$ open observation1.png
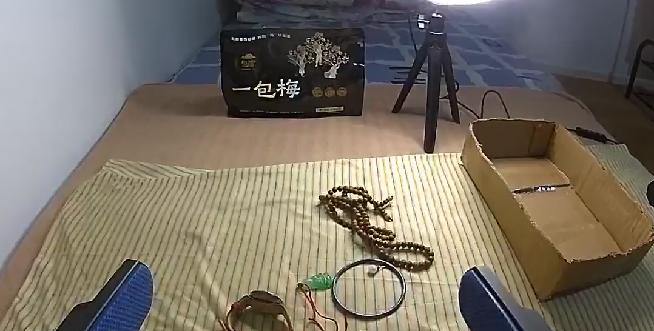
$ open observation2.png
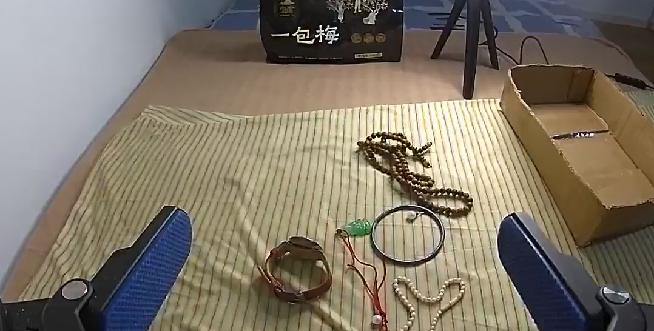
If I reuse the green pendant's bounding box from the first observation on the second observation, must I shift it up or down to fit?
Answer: up
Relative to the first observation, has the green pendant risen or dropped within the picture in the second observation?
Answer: risen
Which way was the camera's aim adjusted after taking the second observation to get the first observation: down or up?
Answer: up
